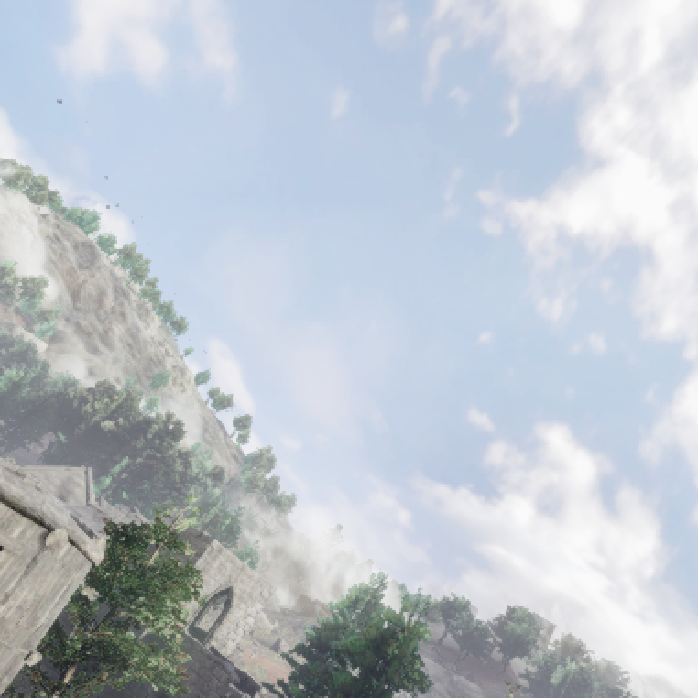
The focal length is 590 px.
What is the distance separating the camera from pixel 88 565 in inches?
580

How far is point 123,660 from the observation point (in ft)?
56.4

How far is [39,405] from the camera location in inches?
2596

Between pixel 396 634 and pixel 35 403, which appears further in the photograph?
pixel 35 403

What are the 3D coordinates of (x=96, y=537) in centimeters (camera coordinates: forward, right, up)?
(1507, -654, -504)

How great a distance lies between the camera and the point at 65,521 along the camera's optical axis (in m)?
12.2

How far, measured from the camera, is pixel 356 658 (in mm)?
25063

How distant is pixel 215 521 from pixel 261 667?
81.7 ft

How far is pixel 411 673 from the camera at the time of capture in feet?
82.8

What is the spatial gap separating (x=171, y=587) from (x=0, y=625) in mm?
6340

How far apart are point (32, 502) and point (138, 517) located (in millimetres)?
32755

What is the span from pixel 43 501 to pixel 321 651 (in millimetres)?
26378

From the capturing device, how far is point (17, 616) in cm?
1360

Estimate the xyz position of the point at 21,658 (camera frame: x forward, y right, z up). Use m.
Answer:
(13.63, -7.83, -7.52)

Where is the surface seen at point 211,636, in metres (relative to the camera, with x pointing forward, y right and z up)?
(31.29, -7.60, -16.24)

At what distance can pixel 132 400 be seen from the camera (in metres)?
67.3

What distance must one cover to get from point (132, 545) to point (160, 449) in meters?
50.2

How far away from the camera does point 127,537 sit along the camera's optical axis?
716 inches

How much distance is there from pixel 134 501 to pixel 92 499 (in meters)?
19.8

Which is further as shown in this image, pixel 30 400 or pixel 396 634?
pixel 30 400
